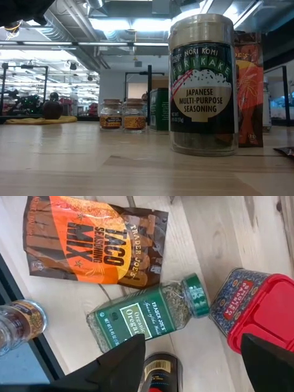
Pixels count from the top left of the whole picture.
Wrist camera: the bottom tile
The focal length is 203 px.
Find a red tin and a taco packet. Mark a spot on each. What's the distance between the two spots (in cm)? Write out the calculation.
Red tin: pixel (278, 314), depth ≈ 14.5 cm
Taco packet: pixel (92, 239), depth ≈ 18.6 cm
Offset across the image ≈ 16.6 cm
Depth offset = 18.6 − 14.5 = 4.1 cm
Total distance = √(offset across the image² + depth offset²) = √(16.6² + 4.1²) = 17.1 cm
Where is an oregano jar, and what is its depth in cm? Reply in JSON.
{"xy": [148, 317], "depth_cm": 17.9}
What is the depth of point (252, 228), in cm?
20.6
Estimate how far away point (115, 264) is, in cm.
19.7
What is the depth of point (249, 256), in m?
0.214
